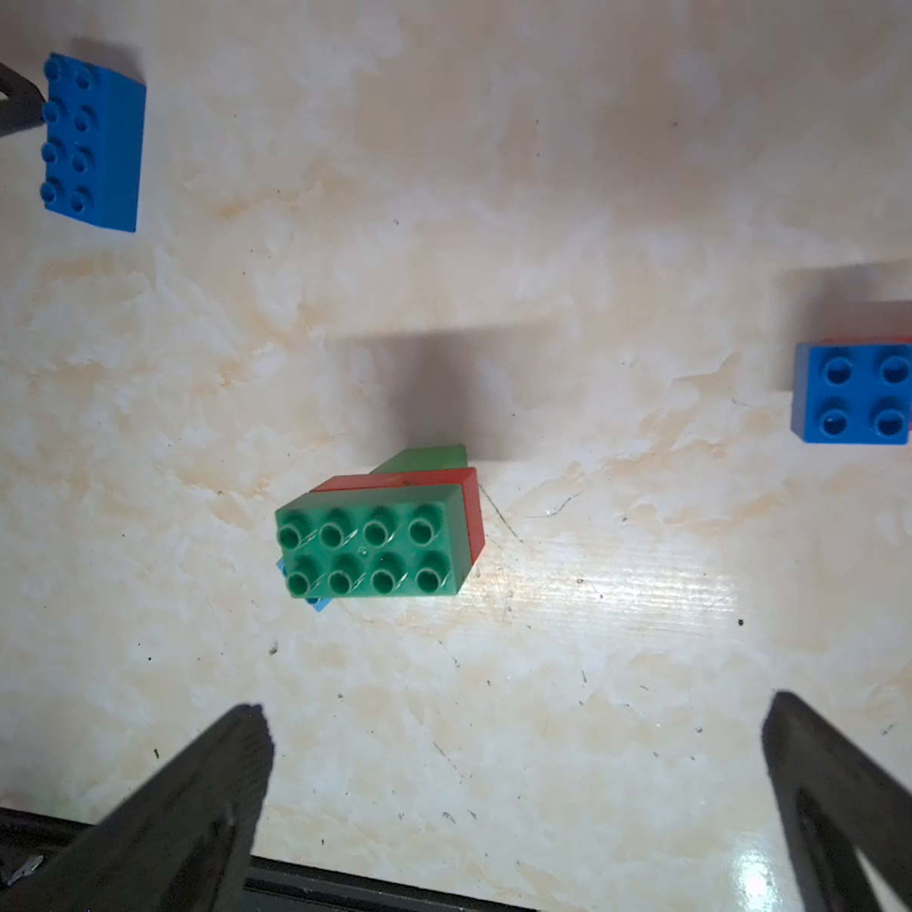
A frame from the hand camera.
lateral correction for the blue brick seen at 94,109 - Left
